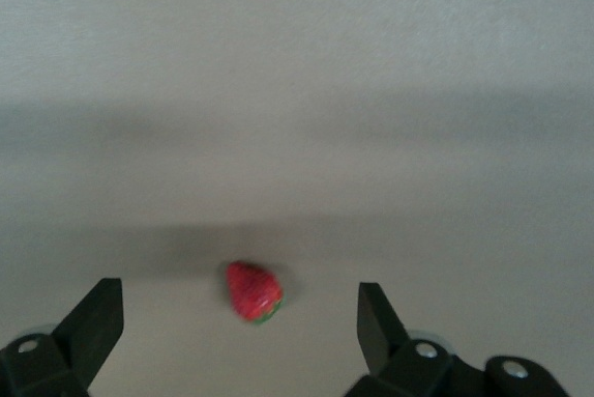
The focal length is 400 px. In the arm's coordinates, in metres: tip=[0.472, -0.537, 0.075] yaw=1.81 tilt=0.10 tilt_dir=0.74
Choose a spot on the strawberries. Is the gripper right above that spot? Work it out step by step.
Strawberries: at (254, 292)
Where the gripper would land: (242, 230)
Error right in the image: about 0.006 m
Error up in the image: about -0.029 m
Image right, in the arm's axes = (cos(yaw), sin(yaw)) = (cos(1.81), sin(1.81)) = (-0.237, 0.972)
Image up, in the arm's axes = (-sin(yaw), cos(yaw)) = (-0.972, -0.237)
Move = error right * image right + error up * image up = 0.006 * (-0.237, 0.972) + (-0.029) * (-0.972, -0.237) = (0.027, 0.013) m
New position = tip + move = (0.472, -0.537) + (0.027, 0.013) = (0.499, -0.524) m
Distance to move = sqrt(0.027^2 + 0.013^2) = 0.030 m
Lined up (within 0.02 m)? 0.030 >= 0.02, so no
